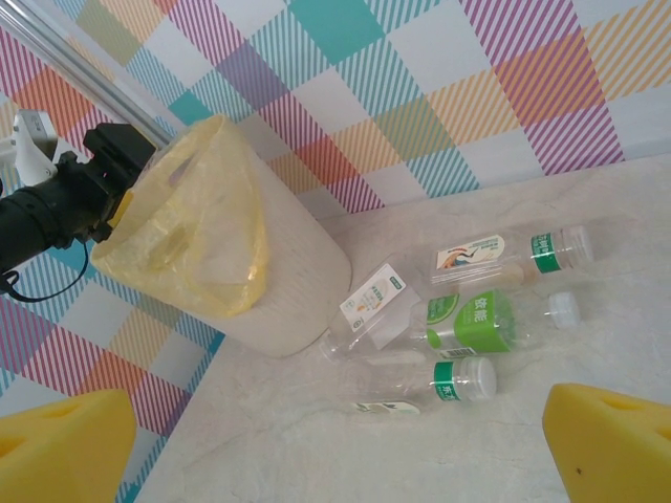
The z-distance from the camera to pixel <345, 143> is 63.6 centimetres.
Seen from the camera, pixel <103, 421> lies at a depth of 8.3 centimetres.
Looking through the camera, pixel <135, 340> is about 75.0 centimetres away.
Pixel <409, 66> sits 48.9 centimetres from the camera.
The distance separating pixel <103, 421> and pixel <135, 340> is roughly 74.5 centimetres.
Pixel <281, 62> lies at roughly 55.6 centimetres from the camera.
Pixel <395, 387> has a depth from the camera of 48.0 centimetres.
Looking through the camera, pixel <379, 95> is about 54.0 centimetres away.
